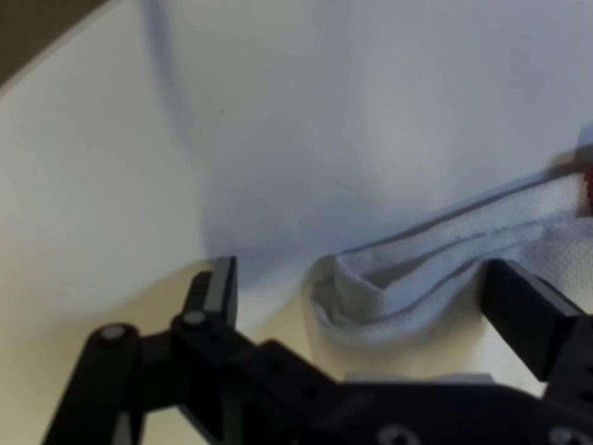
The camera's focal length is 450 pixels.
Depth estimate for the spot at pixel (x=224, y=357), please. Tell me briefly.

The camera is separated from the spot at pixel (x=224, y=357) by 10.0 cm.

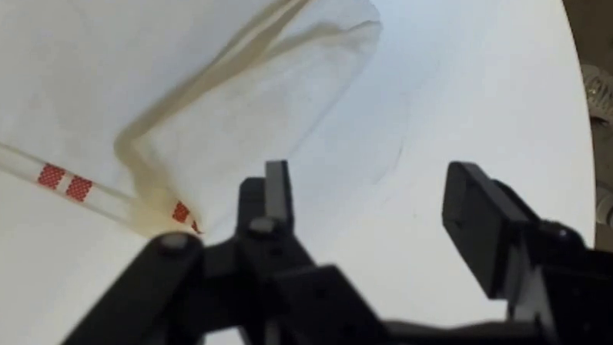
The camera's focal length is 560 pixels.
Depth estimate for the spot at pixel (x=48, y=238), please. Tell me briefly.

The camera is separated from the spot at pixel (x=48, y=238) by 27.9 cm.

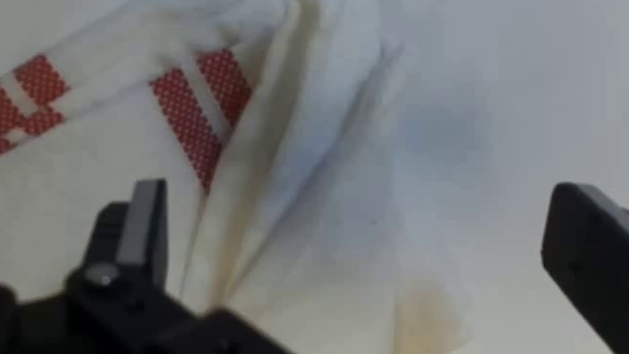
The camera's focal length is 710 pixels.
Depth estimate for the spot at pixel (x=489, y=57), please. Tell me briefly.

The camera is separated from the spot at pixel (x=489, y=57) by 21.6 cm.

